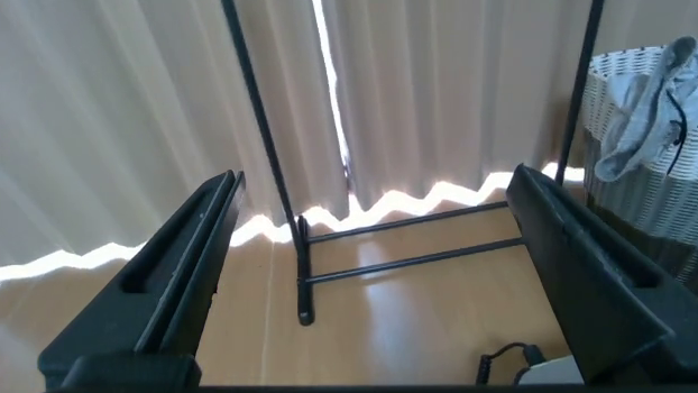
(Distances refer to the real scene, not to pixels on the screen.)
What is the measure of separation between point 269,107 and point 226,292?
54.7 centimetres

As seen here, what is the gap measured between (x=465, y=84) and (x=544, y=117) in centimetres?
29.0

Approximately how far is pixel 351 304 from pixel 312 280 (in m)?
0.13

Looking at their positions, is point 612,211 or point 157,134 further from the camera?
point 157,134

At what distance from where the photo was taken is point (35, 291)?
47.17 inches

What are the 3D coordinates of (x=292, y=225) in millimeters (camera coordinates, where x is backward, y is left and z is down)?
(-1000, 156, 76)

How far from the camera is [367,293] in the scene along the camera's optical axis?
3.270 feet

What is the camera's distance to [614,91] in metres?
0.72

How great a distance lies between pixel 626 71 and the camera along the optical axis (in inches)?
34.70

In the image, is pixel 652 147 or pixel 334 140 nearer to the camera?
pixel 652 147

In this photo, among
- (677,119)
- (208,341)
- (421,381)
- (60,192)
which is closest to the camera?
(677,119)

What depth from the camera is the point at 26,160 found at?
1.03 meters

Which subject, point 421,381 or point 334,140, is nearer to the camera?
point 421,381

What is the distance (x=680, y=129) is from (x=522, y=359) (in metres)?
0.53

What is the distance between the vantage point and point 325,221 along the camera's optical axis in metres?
1.23

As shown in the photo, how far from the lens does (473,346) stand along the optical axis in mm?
841

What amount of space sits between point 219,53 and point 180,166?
1.260ft

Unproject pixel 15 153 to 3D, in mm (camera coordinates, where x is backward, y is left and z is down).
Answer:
(-1010, 927, -120)

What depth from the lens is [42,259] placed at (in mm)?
1260

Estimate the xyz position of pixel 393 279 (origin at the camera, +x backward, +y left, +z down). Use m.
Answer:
(-1.019, -0.119, 0.226)

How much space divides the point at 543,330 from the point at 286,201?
68.5cm

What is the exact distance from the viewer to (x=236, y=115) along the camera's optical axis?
1.01m

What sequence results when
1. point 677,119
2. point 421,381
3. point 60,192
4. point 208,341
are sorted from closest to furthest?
point 677,119, point 421,381, point 208,341, point 60,192
